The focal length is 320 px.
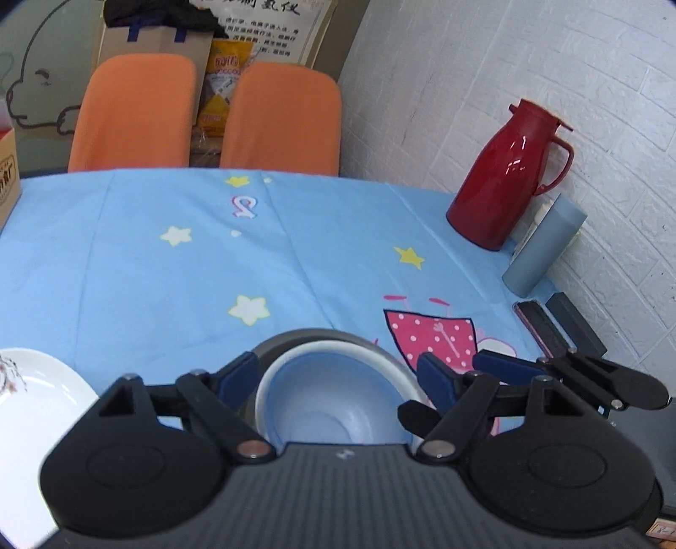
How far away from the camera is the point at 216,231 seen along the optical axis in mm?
352

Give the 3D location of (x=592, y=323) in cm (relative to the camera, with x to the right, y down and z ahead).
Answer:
(45.9, 8.1, 46.3)

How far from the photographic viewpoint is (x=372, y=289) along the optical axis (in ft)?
1.216

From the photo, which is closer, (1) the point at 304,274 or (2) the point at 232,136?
(1) the point at 304,274

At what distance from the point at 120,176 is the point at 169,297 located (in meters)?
0.265

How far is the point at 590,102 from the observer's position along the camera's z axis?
0.400 m

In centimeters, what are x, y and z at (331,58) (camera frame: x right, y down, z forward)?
(-8.0, -98.9, 114.6)

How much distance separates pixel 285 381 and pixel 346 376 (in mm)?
47

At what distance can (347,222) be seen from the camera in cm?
46.3

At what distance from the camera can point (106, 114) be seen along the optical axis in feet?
1.869

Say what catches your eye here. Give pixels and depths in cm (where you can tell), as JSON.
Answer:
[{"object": "counter", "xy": [169, 270], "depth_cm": 28.5}, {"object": "grey metal bowl", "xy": [313, 338]}, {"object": "white plate", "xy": [38, 401]}, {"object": "pale blue plastic bowl", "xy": [334, 401], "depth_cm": 23.1}]

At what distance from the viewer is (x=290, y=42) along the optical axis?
103.5 cm

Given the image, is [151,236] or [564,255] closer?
[151,236]

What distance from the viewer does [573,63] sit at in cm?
40.2

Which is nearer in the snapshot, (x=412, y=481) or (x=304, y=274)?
(x=412, y=481)

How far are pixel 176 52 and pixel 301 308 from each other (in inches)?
41.89

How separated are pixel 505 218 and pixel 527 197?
0.200ft

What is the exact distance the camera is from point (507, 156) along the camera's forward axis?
485mm
